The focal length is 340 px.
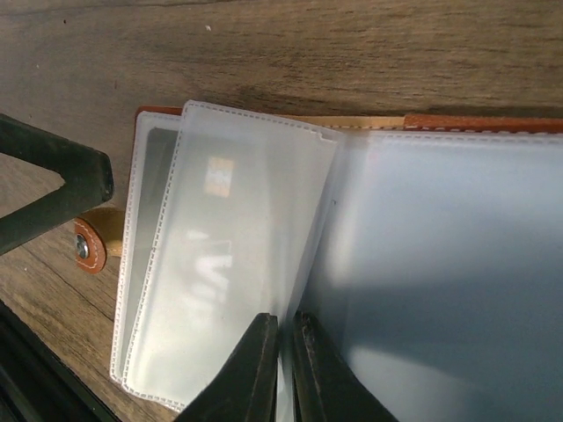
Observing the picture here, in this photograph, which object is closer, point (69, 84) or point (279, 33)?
point (279, 33)

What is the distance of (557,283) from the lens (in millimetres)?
64

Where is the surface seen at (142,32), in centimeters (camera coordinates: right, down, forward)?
(-5.8, -7.5, 14.3)

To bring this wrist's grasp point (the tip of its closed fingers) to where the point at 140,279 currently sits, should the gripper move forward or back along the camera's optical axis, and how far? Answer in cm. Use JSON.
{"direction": "forward", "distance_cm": 2.1}

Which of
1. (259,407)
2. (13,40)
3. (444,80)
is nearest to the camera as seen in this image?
(259,407)

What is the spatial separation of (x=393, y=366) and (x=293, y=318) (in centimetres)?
2.7

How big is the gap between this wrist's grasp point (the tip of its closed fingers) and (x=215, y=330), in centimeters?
2.3

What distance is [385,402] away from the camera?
82 millimetres

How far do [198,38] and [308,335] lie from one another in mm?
110

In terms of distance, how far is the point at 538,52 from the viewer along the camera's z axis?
7.1 cm

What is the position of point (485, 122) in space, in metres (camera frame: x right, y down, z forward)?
(0.044, -0.019, 0.073)

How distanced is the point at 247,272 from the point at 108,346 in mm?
105

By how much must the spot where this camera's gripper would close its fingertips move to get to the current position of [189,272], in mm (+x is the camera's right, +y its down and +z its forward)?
(-30, -15, 12)

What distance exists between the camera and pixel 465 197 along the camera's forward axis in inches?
2.80

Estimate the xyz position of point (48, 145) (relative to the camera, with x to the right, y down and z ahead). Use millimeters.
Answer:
(-71, -20, 104)

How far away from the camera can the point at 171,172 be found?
0.111 m

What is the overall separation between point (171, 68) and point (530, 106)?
0.118 metres

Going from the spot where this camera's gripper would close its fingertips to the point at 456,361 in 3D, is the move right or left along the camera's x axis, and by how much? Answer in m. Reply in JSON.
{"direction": "right", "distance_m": 0.036}

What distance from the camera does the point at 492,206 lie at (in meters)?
0.069

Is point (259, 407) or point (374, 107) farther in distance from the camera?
point (374, 107)

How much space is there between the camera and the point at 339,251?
0.281 ft

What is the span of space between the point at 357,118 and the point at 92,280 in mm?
147

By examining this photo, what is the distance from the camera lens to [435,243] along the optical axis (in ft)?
0.243

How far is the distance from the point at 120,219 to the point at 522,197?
0.135m

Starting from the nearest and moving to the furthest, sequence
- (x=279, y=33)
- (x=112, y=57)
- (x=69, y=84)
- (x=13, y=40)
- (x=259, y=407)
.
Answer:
(x=259, y=407) < (x=279, y=33) < (x=112, y=57) < (x=69, y=84) < (x=13, y=40)

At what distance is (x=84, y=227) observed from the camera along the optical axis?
0.134m

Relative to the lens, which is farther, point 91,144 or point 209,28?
point 91,144
